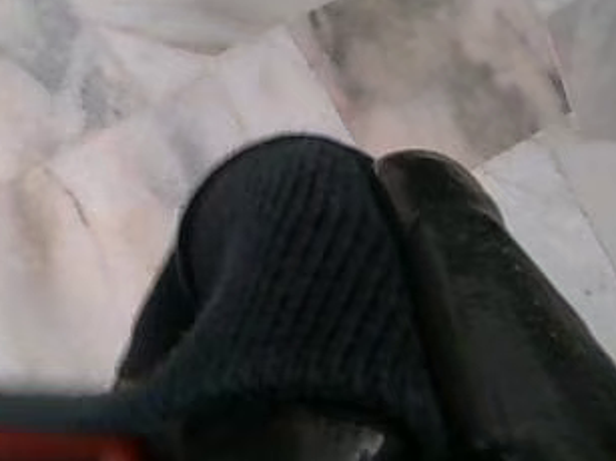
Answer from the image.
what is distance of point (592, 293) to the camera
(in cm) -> about 94.8 centimetres
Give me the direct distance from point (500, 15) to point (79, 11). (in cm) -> about 57.0 centimetres
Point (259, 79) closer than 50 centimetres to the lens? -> nope
